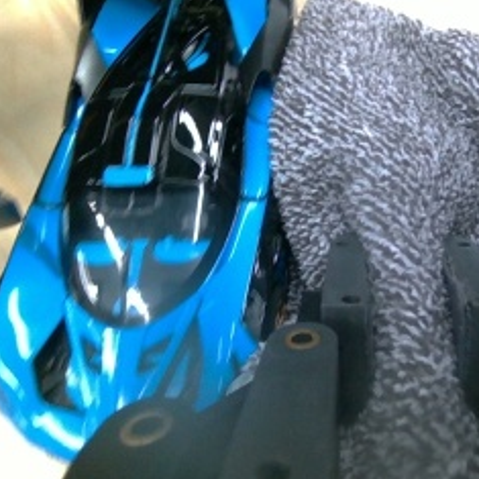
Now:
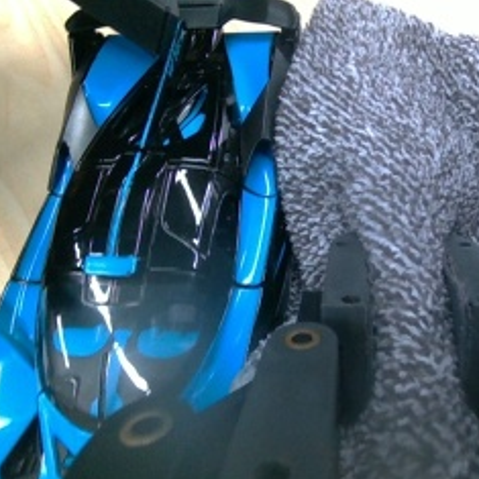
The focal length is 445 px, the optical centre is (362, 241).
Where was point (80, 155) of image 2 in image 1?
[92, 94]
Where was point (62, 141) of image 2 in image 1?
[74, 81]
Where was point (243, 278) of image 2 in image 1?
[249, 190]
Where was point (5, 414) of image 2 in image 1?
[33, 319]
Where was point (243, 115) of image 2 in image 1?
[243, 53]
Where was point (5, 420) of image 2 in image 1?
[33, 324]
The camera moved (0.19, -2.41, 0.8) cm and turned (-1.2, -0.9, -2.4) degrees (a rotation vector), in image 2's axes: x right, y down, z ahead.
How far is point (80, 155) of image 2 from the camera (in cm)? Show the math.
Same point in image 1: (92, 94)
Lens distortion: small
Without the rotation = (92, 94) rotated by (1.2, 0.9, 2.4) degrees = (106, 74)
Parallax in y = 74 - 155 = -81 px
Pixels from centre = 74 - 241 = -167 px
Depth = (focal length · move down - pixels from centre · move ahead) / parallax = (445 · (-2.41) - (-167) · 0.8) / (-81) = (-1072.45 - (-133.6)) / (-81) = -938.85 / (-81) = 11.6 cm
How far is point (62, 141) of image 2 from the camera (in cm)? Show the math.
Same point in image 1: (74, 81)
Lens distortion: small
Without the rotation = (74, 81) rotated by (1.2, 0.9, 2.4) degrees = (89, 60)
Parallax in y = 60 - 141 = -81 px
Pixels from centre = 60 - 241 = -181 px
Depth = (focal length · move down - pixels from centre · move ahead) / parallax = (445 · (-2.41) - (-181) · 0.8) / (-81) = (-1072.45 - (-144.8)) / (-81) = -927.65 / (-81) = 11.5 cm
